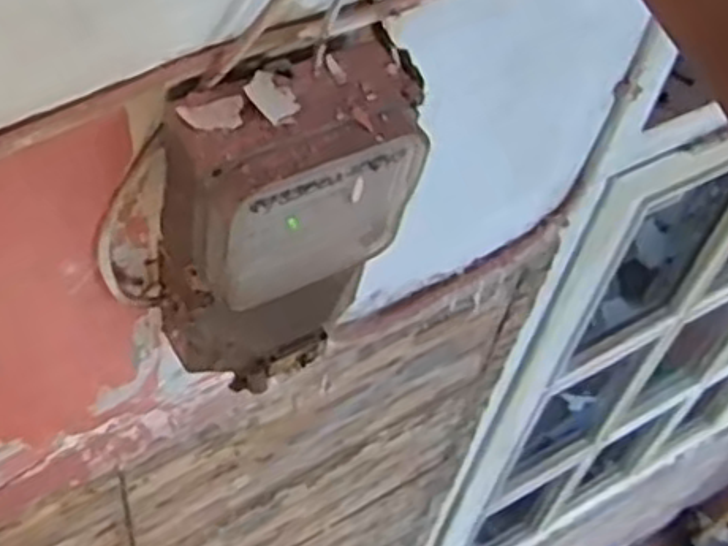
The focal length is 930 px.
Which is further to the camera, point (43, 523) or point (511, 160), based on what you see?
point (511, 160)

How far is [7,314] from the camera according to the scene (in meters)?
0.519

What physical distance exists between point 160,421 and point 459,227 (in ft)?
0.952

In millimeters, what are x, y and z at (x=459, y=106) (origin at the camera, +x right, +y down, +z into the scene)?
(74, -131, 727)

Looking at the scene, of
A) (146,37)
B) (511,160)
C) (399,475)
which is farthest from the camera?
(399,475)

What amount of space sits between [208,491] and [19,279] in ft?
1.220

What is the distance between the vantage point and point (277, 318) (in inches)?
24.51

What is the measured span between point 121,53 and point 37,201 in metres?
0.092

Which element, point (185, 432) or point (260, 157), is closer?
point (260, 157)

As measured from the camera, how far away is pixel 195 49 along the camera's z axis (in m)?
0.449

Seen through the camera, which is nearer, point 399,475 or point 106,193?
point 106,193

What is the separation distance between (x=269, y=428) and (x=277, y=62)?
405 mm

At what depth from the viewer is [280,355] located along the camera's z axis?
1.936 feet

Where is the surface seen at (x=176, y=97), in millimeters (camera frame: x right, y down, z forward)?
(-95, -89, 460)

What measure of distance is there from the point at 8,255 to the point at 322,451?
48.2cm

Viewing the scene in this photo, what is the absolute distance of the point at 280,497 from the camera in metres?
0.935

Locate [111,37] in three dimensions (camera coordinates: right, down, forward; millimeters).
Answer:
(-119, -111, 421)

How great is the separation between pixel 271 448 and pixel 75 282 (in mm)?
346

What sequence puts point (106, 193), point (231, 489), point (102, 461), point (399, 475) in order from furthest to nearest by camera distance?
point (399, 475)
point (231, 489)
point (102, 461)
point (106, 193)

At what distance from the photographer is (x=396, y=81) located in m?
0.480

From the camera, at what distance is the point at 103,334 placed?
1.940ft

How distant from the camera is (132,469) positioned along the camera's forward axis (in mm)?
711

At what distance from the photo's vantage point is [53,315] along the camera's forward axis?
1.789ft
